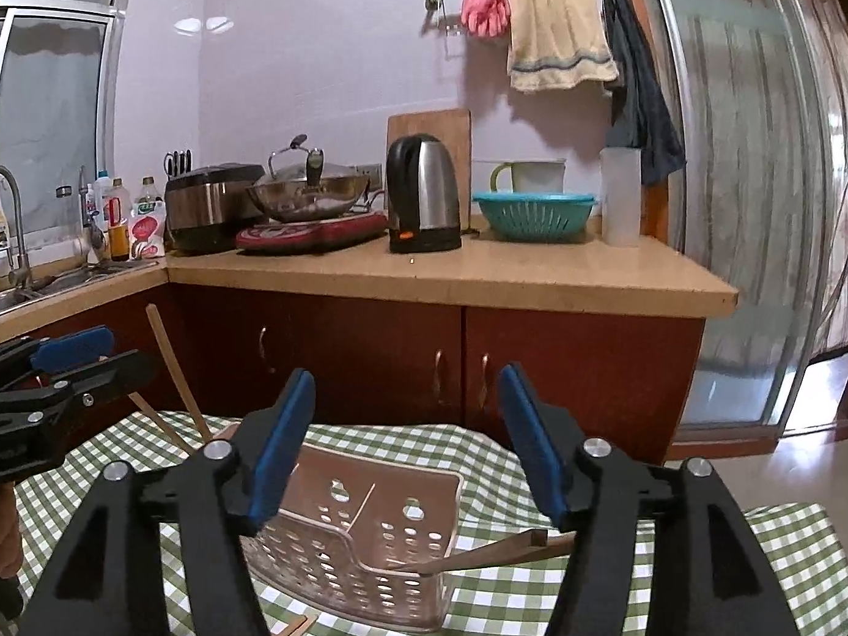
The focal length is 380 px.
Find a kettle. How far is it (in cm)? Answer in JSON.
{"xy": [420, 181], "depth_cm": 69.0}
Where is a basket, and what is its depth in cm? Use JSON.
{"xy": [519, 218], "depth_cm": 76.4}
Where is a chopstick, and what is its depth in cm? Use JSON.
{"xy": [159, 331], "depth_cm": 21.6}
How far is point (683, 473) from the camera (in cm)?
6.2
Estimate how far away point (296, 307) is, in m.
0.664
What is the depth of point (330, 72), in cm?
112.6
